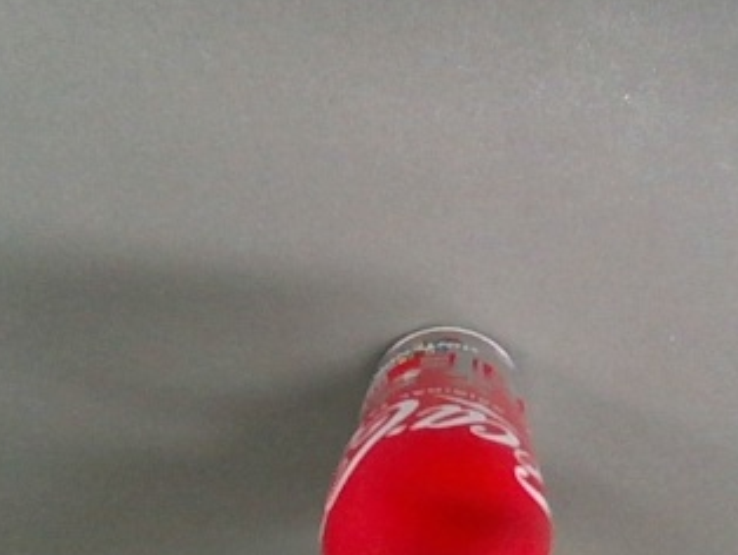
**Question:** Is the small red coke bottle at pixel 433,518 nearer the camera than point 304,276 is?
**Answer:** yes

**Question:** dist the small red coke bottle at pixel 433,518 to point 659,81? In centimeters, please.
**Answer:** 16.8

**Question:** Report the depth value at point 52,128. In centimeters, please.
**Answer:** 29.0

